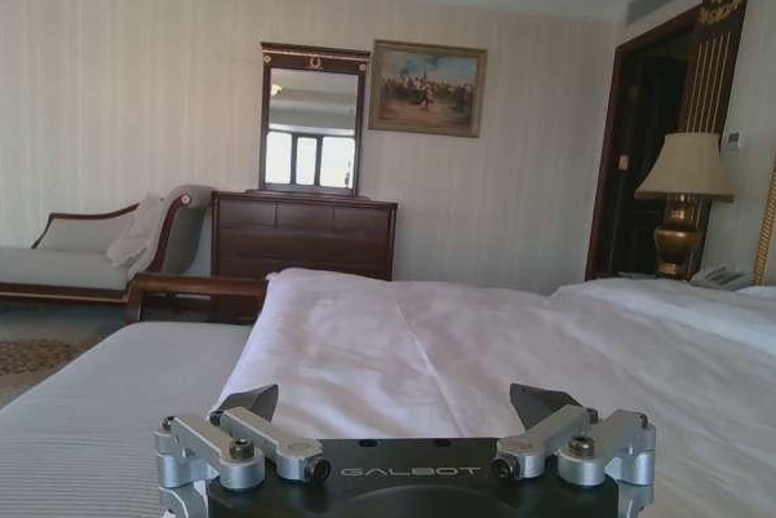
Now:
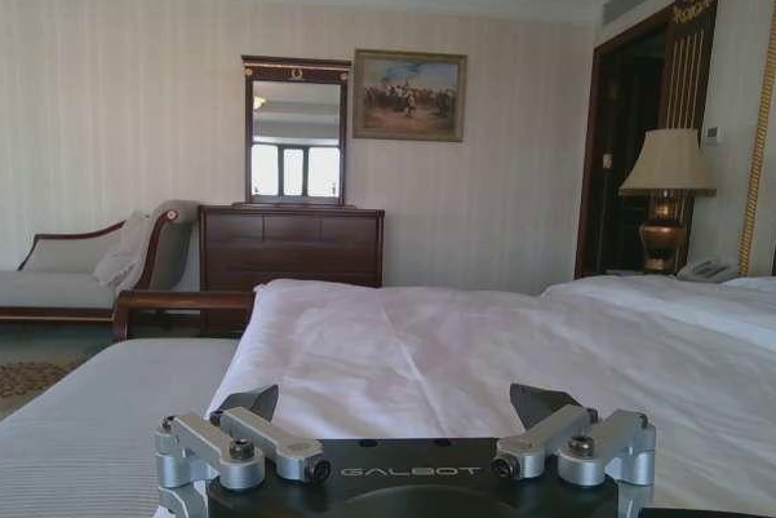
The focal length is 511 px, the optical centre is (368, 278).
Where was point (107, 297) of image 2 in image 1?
[120, 278]
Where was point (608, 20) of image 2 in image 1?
[633, 18]
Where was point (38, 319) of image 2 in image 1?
[50, 298]
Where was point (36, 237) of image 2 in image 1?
[51, 216]
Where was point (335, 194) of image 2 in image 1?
[348, 185]
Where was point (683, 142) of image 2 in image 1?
[703, 147]
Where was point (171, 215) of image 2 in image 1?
[185, 199]
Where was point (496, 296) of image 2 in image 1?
[508, 294]
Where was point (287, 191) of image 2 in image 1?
[299, 180]
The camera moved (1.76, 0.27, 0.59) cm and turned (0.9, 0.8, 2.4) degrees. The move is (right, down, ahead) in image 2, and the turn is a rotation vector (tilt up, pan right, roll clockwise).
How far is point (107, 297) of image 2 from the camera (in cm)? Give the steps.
Match in image 1: (120, 278)
Lens distortion: small
Corrected for the turn = (120, 278) rotated by (-0.9, -0.8, -2.4) degrees = (111, 297)
Disparity in x = 111 - 107 = 4 px, too small to triangulate
Estimated depth ≈ 291.0 cm
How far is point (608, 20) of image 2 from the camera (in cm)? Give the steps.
Match in image 1: (633, 18)
Lens distortion: small
Corrected for the turn = (633, 18) rotated by (-0.9, -0.8, -2.4) degrees = (611, 19)
Disparity in x = 611 - 608 = 3 px, too small to triangulate
Estimated depth ≈ 351.2 cm
